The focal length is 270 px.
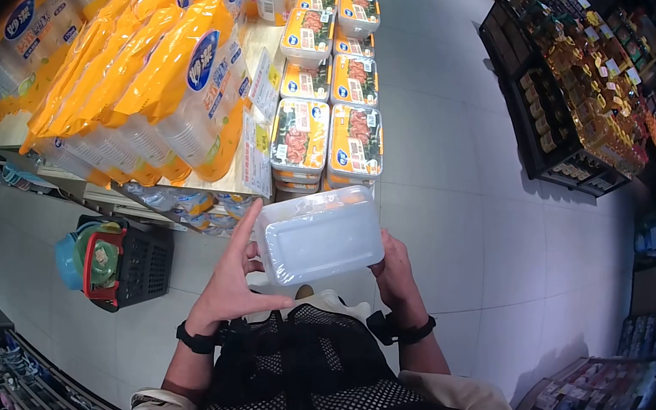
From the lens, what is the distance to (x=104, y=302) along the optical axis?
27.81 inches

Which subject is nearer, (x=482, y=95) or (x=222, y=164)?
(x=222, y=164)

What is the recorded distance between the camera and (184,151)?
378mm

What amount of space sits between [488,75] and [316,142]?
8.042ft

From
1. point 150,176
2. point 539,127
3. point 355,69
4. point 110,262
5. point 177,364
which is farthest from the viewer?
point 539,127

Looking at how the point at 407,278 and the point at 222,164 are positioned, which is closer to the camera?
the point at 407,278

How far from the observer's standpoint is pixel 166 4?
12.48 inches

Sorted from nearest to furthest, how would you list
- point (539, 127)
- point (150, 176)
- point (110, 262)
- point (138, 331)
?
point (150, 176), point (110, 262), point (138, 331), point (539, 127)

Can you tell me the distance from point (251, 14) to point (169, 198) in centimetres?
60.6

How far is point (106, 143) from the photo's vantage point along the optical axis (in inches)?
12.69

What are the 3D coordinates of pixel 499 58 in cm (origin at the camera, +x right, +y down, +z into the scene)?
(187.3, -149.4, 204.8)

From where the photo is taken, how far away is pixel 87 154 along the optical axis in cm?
32.6

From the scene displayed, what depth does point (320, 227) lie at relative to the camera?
0.310 metres

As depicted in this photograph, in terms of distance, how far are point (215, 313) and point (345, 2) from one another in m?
0.788

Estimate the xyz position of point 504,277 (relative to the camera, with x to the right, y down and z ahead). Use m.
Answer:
(1.446, 0.602, 1.753)

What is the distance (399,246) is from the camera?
0.383 m

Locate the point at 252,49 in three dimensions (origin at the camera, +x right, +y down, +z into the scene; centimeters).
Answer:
(-19.4, -41.5, 59.7)

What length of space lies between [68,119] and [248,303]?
1.258 ft

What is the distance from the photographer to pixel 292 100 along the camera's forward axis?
1.862 feet

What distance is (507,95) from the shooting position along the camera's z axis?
1.991m

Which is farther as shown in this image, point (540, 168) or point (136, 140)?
point (540, 168)

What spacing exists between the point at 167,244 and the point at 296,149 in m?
1.068

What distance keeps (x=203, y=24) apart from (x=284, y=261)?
1.211 ft
